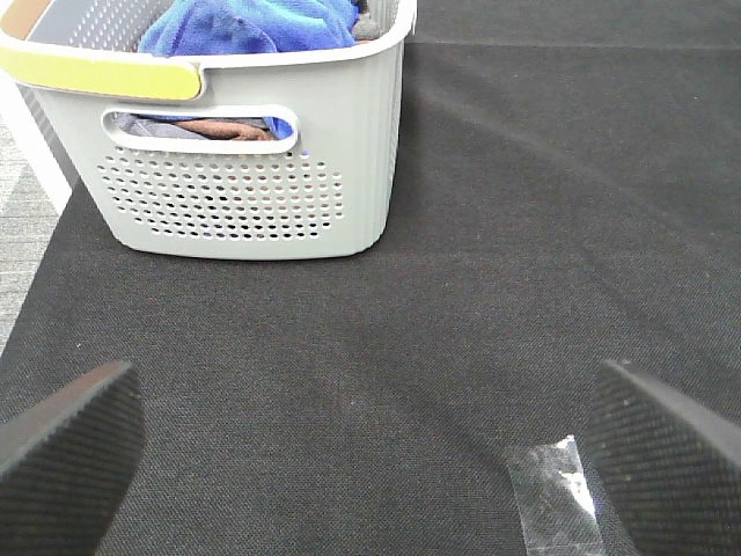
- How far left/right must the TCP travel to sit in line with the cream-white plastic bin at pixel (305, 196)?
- Left 4.0 centimeters.
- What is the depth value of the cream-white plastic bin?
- 40.1 centimeters.
